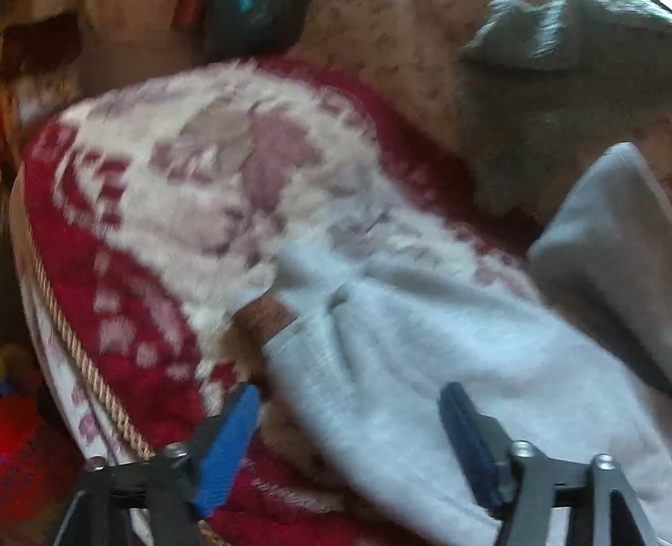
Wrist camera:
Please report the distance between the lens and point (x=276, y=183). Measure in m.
~0.280 m
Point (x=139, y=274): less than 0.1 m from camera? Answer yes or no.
no
